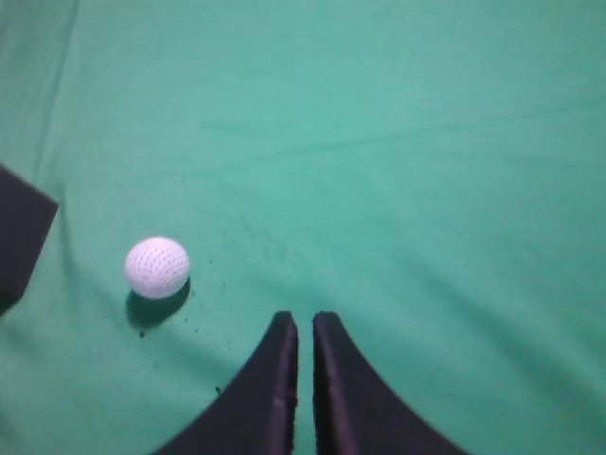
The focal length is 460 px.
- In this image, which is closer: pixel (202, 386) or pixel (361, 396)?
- pixel (361, 396)
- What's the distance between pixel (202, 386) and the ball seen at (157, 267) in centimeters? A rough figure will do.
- around 8cm
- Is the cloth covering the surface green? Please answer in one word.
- Yes
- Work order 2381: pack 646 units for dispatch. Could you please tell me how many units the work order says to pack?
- 646 units
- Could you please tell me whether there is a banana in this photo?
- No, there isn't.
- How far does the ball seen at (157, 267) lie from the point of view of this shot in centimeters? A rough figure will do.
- around 29cm
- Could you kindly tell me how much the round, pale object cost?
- The photo can't show that.
